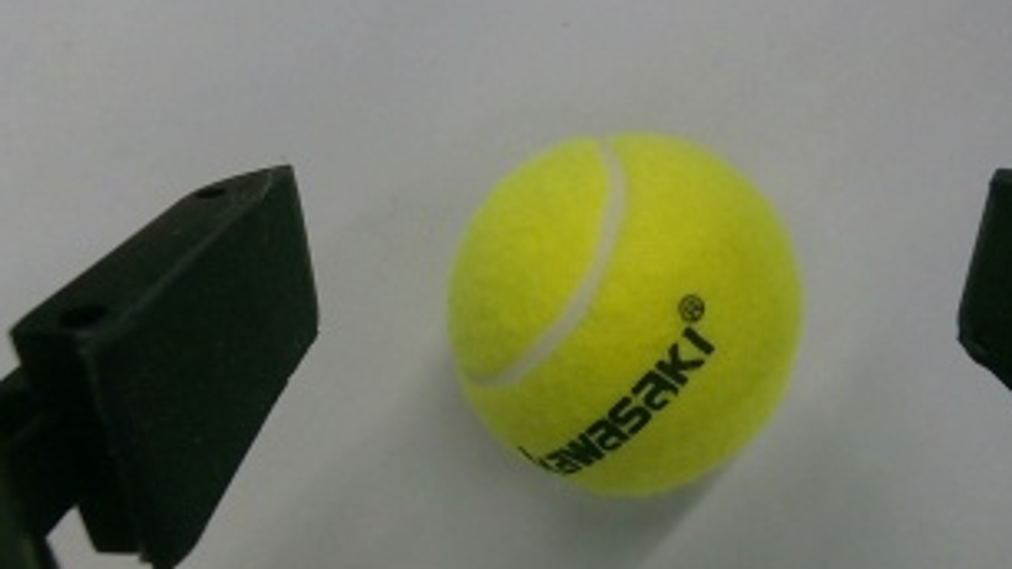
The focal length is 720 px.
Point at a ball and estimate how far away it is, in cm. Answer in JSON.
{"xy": [626, 312], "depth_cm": 10.2}
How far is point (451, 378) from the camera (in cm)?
15.6
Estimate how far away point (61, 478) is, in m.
0.062
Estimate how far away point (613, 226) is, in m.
0.106
